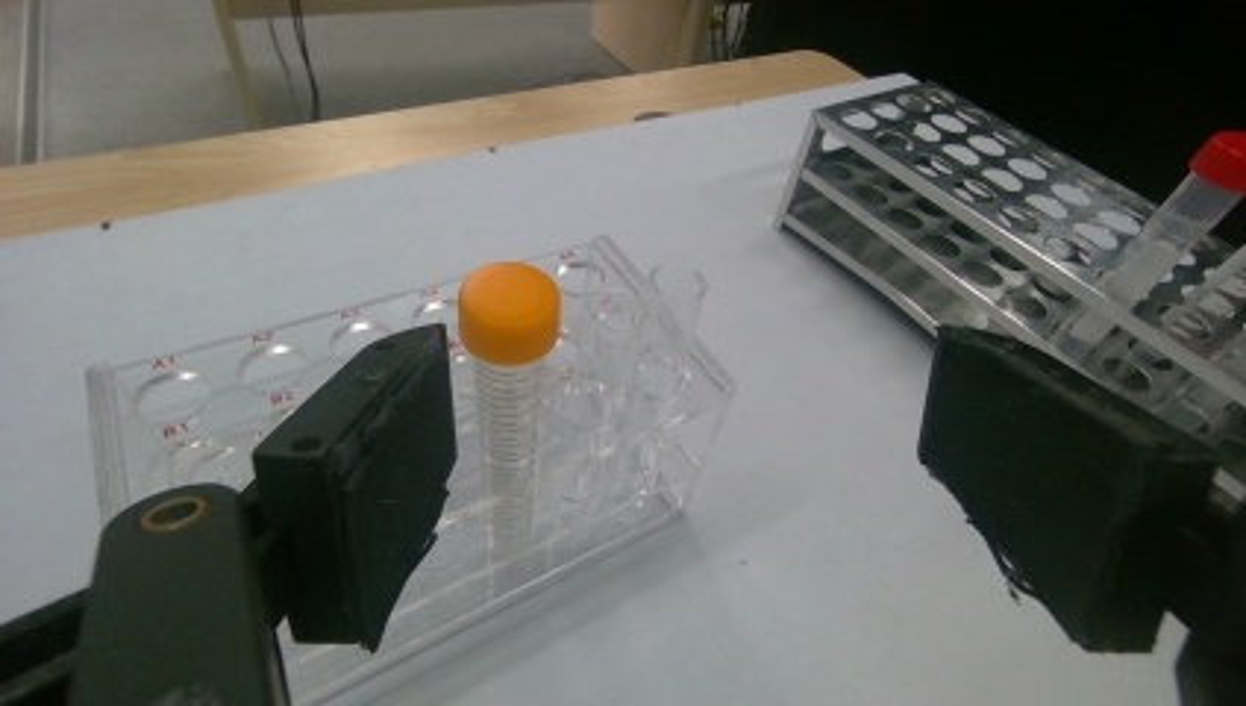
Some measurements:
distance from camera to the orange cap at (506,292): 12.9 centimeters
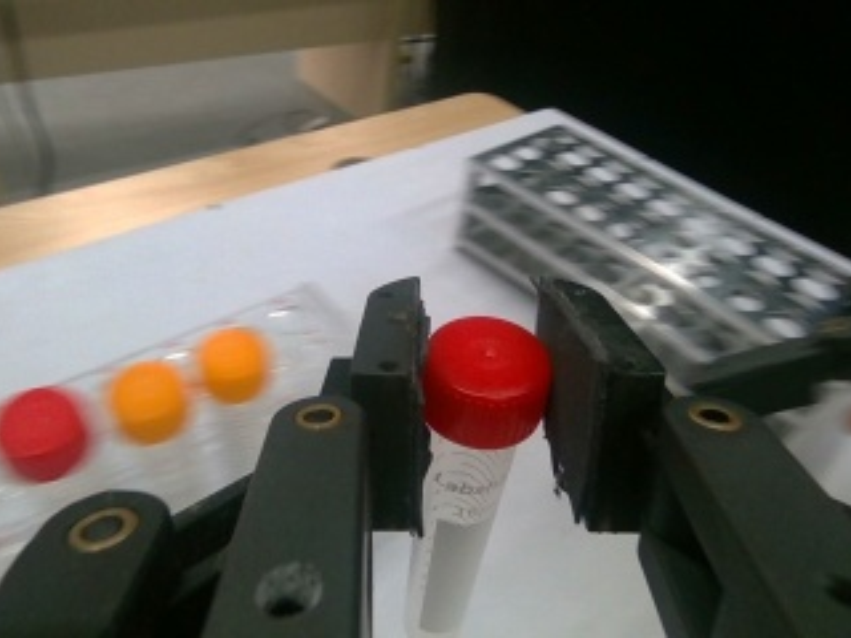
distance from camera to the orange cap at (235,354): 16.2 centimeters
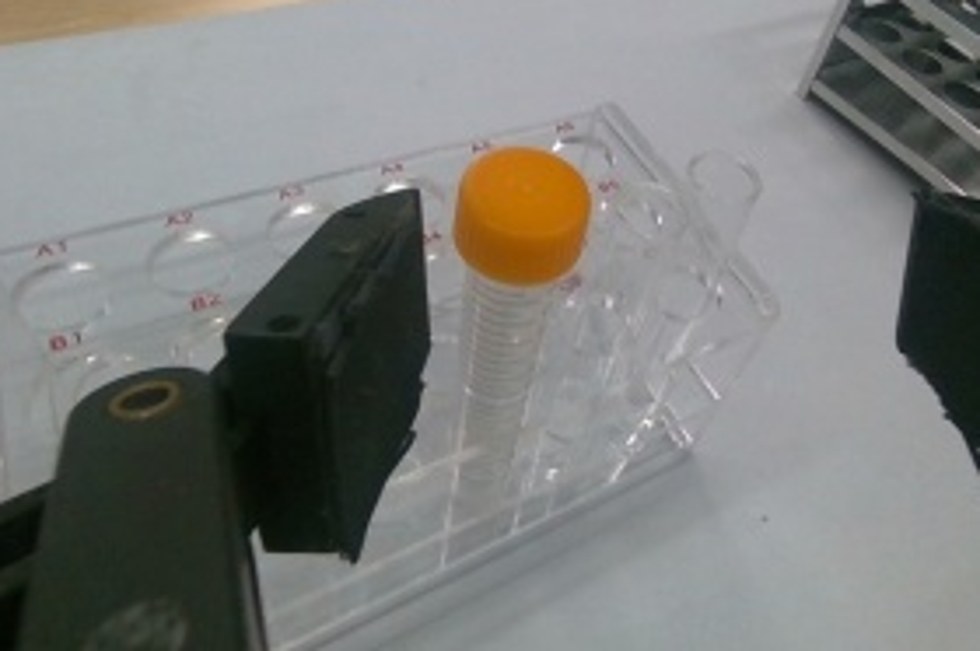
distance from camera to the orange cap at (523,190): 11.7 centimeters
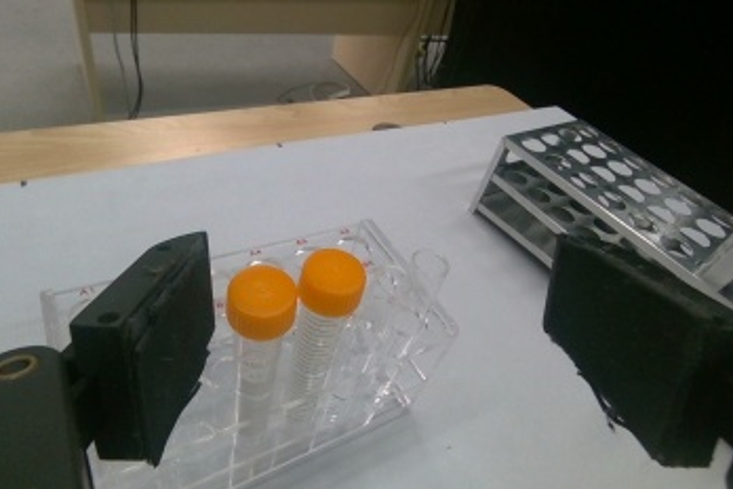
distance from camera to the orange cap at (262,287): 13.5 centimeters
